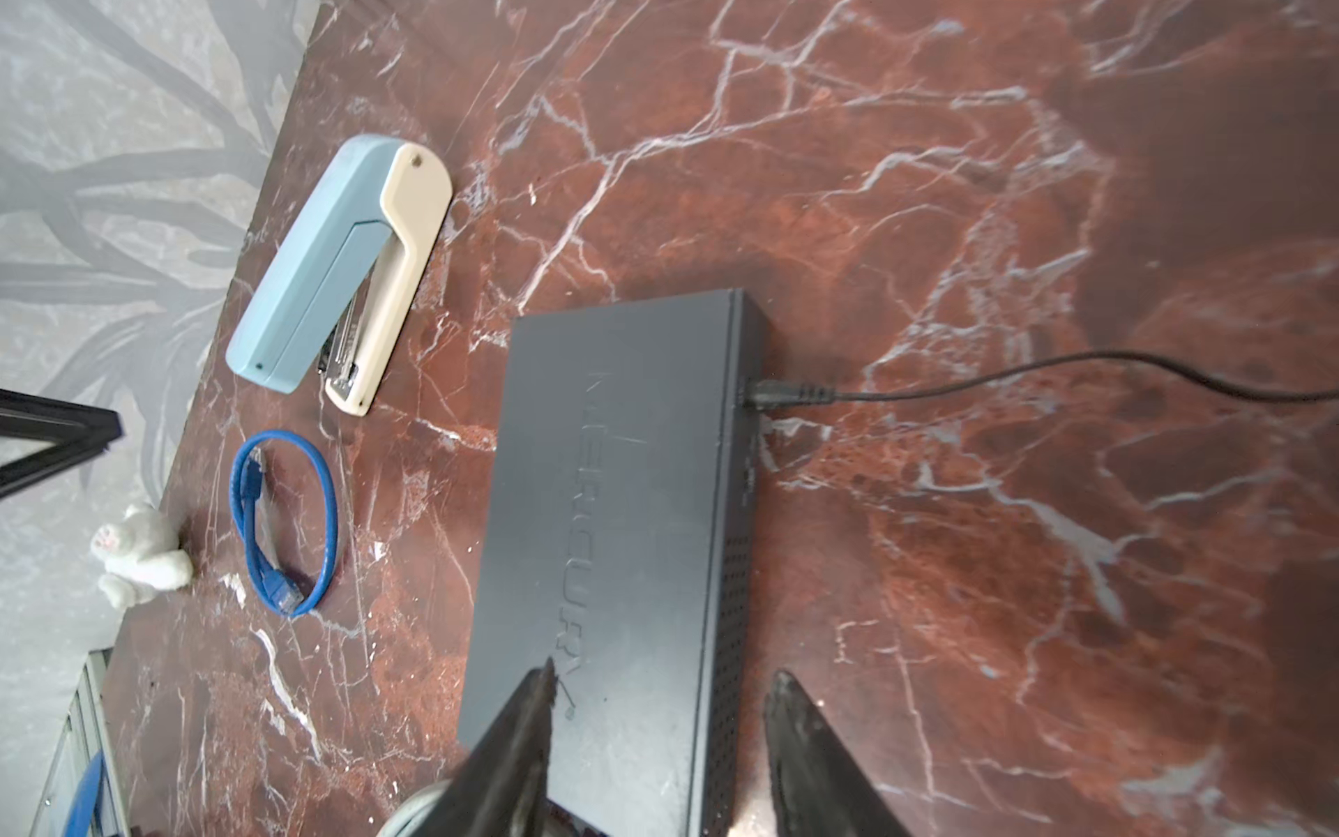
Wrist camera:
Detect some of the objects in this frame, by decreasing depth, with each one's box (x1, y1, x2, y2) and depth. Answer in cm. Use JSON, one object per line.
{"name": "white cat figurine", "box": [91, 502, 193, 609], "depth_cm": 39.1}
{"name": "blue ethernet cable", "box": [229, 430, 338, 618], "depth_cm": 31.4}
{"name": "blue and white stapler", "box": [226, 135, 453, 416], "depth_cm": 25.9}
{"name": "black power cable", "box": [747, 349, 1339, 410], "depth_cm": 14.7}

